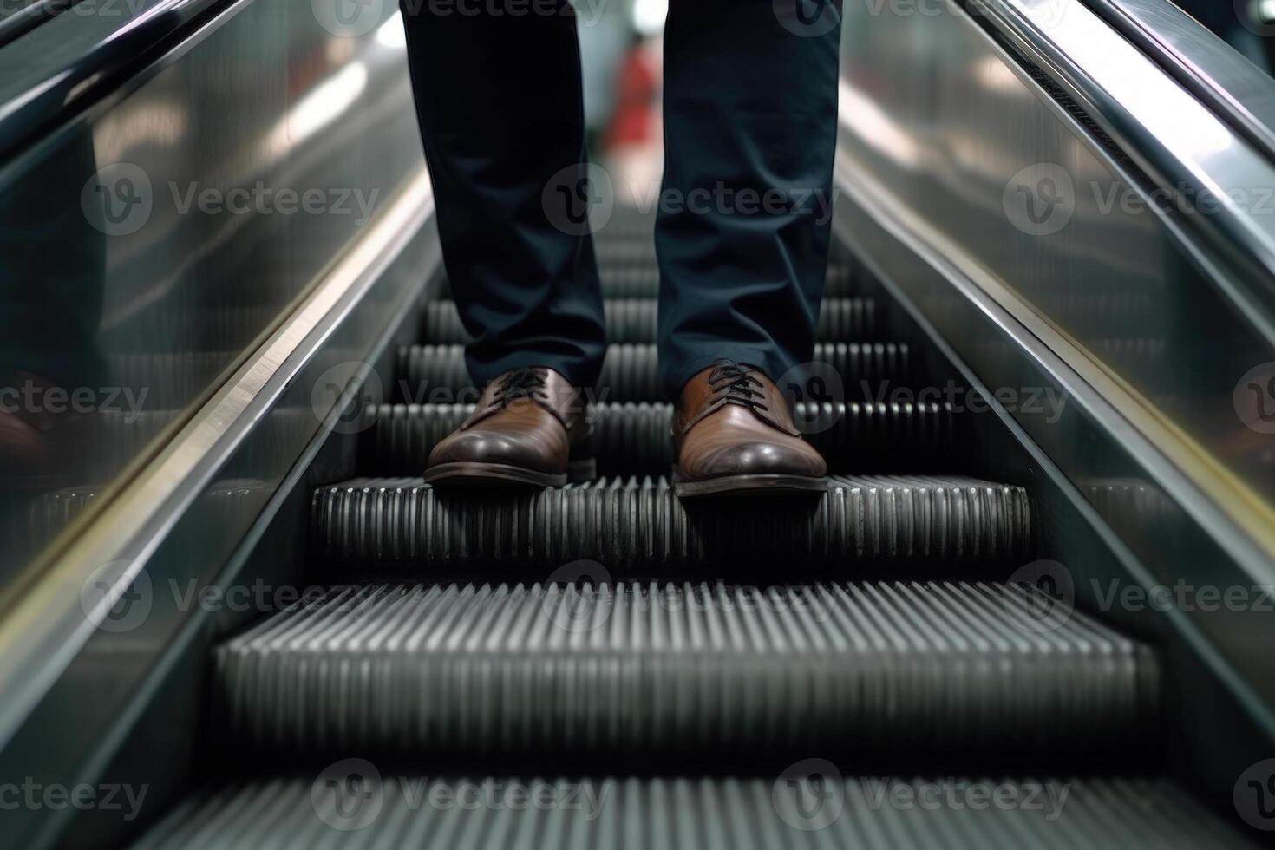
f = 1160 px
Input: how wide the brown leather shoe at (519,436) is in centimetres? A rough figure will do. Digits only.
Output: 10
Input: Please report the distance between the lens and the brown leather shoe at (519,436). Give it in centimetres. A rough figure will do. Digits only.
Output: 98
